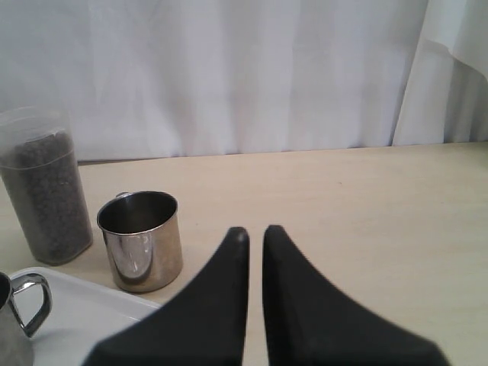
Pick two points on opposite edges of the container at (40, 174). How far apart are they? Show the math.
True size ≈ 18.5 cm
Edges: (26, 108), (58, 264)
Size in the image = √((58 - 26)² + (264 - 108)²) = 159 px
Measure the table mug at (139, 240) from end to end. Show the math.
True size ≈ 10.9 cm
Edges: (135, 192), (144, 291)
Size in the image = √((144 - 135)² + (291 - 192)²) = 99 px
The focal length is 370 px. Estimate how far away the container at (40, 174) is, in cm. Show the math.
Distance from the camera = focal length × true size / size in the image = 370 × 18.5 / 159 = 43.1 cm
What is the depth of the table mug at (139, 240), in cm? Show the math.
Distance from the camera = focal length × true size / size in the image = 370 × 10.9 / 99 = 40.7 cm
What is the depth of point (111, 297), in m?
0.389
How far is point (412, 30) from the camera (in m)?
0.646
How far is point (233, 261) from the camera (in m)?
0.091
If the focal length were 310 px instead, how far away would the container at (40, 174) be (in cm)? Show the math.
Distance from the camera = focal length × true size / size in the image = 310 × 18.5 / 159 = 36.1 cm
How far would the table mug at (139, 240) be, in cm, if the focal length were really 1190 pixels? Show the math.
Distance from the camera = focal length × true size / size in the image = 1190 × 10.9 / 99 = 131.0 cm
